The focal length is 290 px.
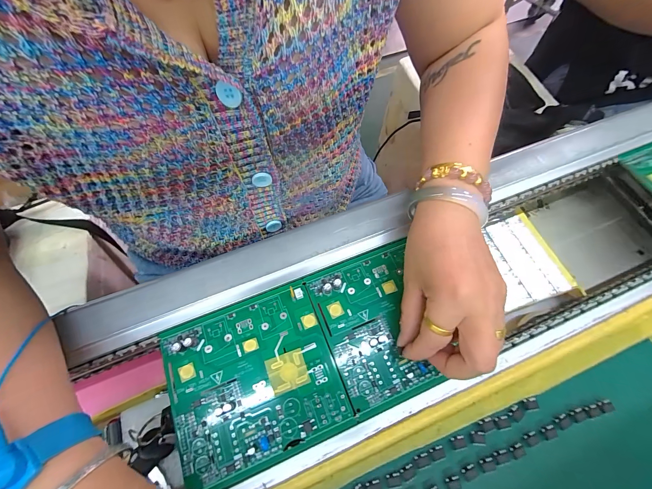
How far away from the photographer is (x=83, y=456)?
168mm

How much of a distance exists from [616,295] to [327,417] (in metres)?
0.28

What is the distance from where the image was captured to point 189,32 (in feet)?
0.61

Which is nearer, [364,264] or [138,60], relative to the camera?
[138,60]

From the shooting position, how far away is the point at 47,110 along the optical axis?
0.499 feet

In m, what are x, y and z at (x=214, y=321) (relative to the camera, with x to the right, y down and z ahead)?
(-0.098, 0.068, 0.252)

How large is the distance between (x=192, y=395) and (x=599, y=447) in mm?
336

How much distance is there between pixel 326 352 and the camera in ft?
0.79

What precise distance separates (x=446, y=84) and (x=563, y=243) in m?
0.32

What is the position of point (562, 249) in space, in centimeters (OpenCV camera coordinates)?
(34.2, 0.7, 41.4)

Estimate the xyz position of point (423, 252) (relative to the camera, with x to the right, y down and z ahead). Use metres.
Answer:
(0.068, 0.005, 0.201)

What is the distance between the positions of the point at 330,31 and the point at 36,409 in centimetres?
29.7

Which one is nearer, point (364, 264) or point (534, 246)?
point (364, 264)

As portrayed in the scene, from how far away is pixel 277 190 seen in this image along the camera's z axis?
0.880 ft

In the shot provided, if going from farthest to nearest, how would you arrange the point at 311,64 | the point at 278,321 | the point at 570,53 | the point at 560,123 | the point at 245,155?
the point at 570,53, the point at 560,123, the point at 278,321, the point at 245,155, the point at 311,64

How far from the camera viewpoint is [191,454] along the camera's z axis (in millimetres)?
213

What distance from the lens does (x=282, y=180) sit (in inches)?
10.20

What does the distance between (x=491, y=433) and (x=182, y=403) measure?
0.23m

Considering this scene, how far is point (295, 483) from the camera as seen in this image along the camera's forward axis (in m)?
0.20

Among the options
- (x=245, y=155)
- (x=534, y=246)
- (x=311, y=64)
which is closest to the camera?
(x=311, y=64)

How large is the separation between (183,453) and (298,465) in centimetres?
8.7

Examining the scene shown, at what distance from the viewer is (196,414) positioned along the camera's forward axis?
8.77 inches

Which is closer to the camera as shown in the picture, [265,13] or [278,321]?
[265,13]
